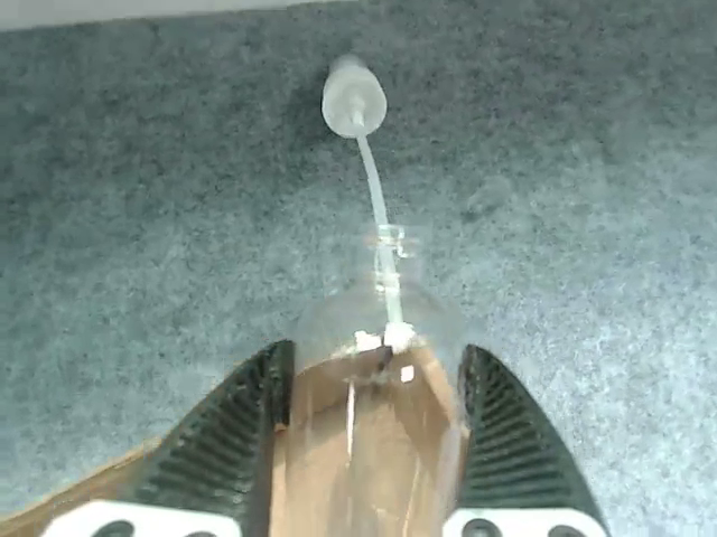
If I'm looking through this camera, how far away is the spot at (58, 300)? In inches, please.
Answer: 6.8
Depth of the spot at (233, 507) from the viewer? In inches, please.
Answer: 3.2
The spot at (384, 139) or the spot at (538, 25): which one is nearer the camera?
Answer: spot at (384, 139)
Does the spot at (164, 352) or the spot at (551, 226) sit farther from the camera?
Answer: spot at (551, 226)
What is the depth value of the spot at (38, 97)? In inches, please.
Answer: 7.9
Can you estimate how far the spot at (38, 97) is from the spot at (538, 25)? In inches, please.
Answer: 8.8
